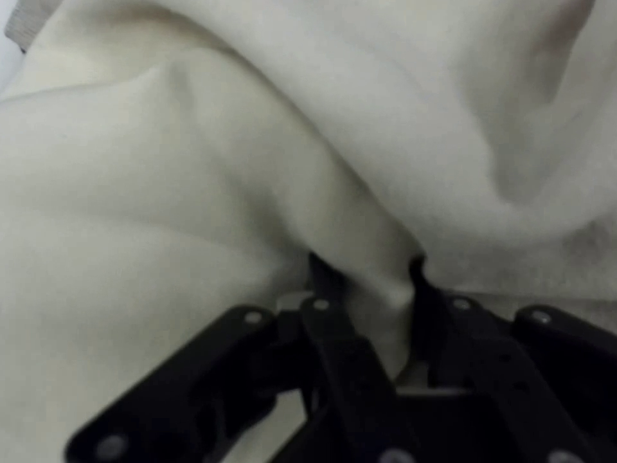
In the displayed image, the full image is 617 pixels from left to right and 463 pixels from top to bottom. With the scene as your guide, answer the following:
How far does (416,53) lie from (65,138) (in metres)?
0.113

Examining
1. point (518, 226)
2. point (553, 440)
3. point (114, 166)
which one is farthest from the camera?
point (114, 166)

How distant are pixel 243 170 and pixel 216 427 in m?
0.075

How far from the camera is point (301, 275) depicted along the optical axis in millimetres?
151

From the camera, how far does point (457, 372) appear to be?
0.380 ft

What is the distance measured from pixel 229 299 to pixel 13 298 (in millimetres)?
71

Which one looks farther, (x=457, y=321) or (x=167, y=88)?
(x=167, y=88)

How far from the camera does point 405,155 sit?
0.122 m

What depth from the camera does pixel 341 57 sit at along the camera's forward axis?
127 millimetres

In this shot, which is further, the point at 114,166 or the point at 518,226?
the point at 114,166

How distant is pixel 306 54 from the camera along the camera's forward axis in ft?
0.418

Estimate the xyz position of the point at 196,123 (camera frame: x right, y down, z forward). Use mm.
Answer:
(-36, -34, 148)

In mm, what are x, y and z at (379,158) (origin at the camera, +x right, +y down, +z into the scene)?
(18, -19, 123)

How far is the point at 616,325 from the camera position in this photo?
5.45 inches

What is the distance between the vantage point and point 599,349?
111 millimetres

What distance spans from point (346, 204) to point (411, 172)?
0.023 m

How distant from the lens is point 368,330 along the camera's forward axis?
0.469 ft

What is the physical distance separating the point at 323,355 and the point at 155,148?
0.088 m

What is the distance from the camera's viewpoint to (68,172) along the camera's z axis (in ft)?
0.486

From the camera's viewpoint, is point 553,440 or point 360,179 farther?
point 360,179

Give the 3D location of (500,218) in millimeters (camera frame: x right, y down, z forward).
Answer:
(47, -3, 120)

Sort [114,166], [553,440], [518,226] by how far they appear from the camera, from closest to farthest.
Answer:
[553,440]
[518,226]
[114,166]

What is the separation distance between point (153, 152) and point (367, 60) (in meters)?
0.071
